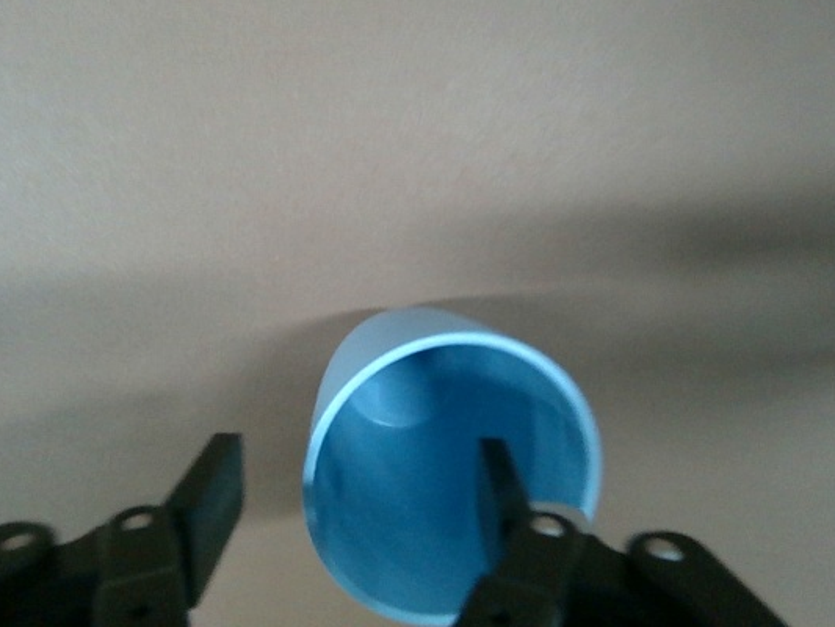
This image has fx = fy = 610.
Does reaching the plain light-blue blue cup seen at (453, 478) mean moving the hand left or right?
right
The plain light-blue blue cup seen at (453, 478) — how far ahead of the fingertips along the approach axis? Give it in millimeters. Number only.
43
